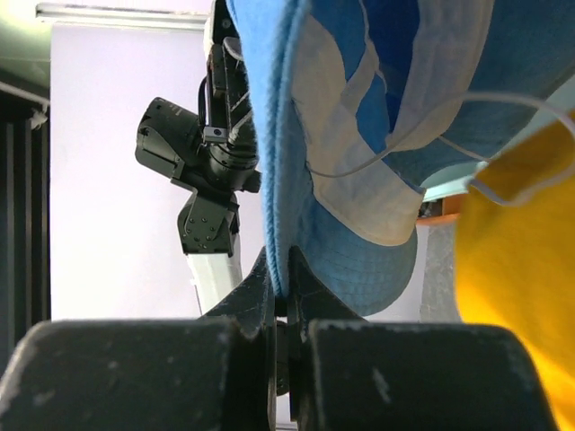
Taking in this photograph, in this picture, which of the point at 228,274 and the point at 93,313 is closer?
the point at 228,274

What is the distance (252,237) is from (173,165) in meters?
0.52

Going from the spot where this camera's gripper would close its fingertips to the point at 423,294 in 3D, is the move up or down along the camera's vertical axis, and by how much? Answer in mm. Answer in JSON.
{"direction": "down", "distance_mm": 161}

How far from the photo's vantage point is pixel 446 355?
0.03 m

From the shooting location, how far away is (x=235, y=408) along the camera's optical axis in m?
0.04

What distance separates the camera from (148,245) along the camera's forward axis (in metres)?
0.86

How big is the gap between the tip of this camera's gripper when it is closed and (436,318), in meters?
0.69

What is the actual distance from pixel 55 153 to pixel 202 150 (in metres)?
0.69

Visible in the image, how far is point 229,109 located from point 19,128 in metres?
2.88

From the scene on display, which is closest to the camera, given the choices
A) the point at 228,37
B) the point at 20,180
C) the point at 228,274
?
the point at 228,37

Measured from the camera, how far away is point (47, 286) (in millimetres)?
2456

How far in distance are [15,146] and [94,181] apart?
2.16 m

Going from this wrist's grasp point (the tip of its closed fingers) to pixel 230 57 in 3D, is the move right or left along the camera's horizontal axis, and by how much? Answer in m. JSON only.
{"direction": "left", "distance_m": 0.044}

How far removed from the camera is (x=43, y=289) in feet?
8.04

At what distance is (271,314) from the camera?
8.2 cm

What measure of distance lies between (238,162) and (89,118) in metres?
0.69

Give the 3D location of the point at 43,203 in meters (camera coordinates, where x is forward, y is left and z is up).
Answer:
(2.483, 1.743, 0.095)

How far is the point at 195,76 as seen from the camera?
0.83m

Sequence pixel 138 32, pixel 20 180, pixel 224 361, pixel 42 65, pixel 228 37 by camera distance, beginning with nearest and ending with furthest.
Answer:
pixel 224 361, pixel 228 37, pixel 138 32, pixel 42 65, pixel 20 180

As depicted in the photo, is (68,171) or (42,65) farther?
(42,65)

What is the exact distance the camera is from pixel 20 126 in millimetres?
2432

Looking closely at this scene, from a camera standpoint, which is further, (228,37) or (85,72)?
(85,72)

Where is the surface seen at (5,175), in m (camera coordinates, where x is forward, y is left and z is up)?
(2.381, 1.932, 0.282)

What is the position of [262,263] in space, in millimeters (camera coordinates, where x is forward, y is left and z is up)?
(119, 8, -16)

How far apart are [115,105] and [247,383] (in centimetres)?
93.7

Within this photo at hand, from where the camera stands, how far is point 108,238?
2.831 ft

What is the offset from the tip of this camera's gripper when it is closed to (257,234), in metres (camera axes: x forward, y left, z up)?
(0.723, 0.072, -0.028)
